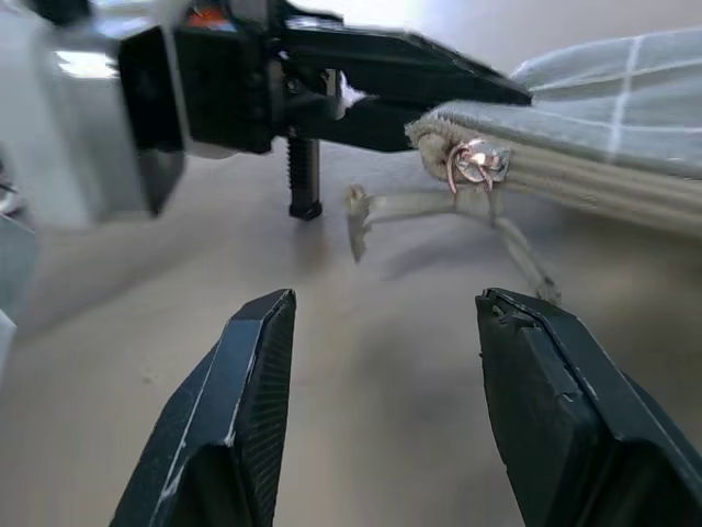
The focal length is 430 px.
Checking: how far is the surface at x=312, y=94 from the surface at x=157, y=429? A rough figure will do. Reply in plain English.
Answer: The real-world distance between the surface at x=312, y=94 and the surface at x=157, y=429 is approximately 143 mm.
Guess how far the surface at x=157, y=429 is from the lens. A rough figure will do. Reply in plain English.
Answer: Measured from the camera, the surface at x=157, y=429 is 61 mm away.
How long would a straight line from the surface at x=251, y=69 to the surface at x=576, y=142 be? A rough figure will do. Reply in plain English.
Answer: A straight line from the surface at x=251, y=69 to the surface at x=576, y=142 would be 96 mm long.
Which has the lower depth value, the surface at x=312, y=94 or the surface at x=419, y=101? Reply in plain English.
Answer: Looking at the surface at x=312, y=94 and the surface at x=419, y=101, what sits nearer the lens is the surface at x=419, y=101.
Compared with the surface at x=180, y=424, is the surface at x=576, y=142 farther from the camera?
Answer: yes
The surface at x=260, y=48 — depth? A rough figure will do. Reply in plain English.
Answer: The camera depth at the surface at x=260, y=48 is 124 mm.
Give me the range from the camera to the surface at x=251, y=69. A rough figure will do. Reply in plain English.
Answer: The camera sees the surface at x=251, y=69 at a depth of 134 mm.
